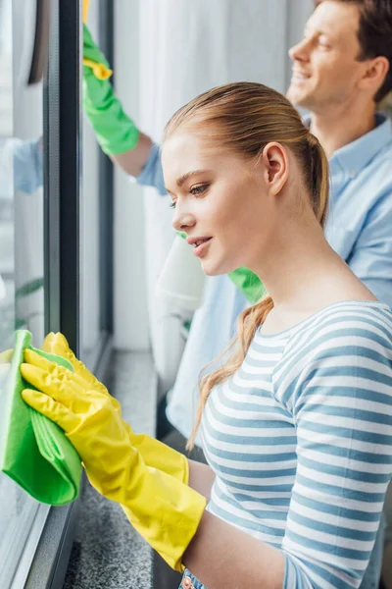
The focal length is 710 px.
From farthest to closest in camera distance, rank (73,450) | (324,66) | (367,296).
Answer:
(324,66) → (367,296) → (73,450)

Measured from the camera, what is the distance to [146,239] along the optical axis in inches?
81.4

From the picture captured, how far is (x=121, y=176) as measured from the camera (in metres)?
2.24

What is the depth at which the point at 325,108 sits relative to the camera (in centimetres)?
150

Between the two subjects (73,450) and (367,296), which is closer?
(73,450)

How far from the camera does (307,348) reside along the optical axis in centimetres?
74

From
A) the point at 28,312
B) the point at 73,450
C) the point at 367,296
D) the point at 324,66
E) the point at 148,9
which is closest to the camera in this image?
the point at 73,450

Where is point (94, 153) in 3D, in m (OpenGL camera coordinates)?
(-0.32, 0.44, -2.20)

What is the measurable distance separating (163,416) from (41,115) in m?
1.16

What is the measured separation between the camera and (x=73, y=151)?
3.67ft

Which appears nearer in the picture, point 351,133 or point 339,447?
point 339,447

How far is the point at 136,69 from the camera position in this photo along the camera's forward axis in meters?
2.19

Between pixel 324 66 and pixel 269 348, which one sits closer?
pixel 269 348

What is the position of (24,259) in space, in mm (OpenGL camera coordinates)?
(-259, 53, -1066)

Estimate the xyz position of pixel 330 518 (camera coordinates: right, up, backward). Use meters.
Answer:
(0.13, -0.21, -0.68)

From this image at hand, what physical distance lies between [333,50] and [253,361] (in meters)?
0.88

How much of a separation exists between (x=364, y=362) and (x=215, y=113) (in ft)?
1.13

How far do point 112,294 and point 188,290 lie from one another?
820mm

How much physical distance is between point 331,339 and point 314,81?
2.99 ft

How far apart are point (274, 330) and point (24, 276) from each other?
1.36 feet

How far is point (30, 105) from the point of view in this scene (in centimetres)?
109

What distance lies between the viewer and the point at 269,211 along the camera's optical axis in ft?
2.72

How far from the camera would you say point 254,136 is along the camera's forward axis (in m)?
0.83
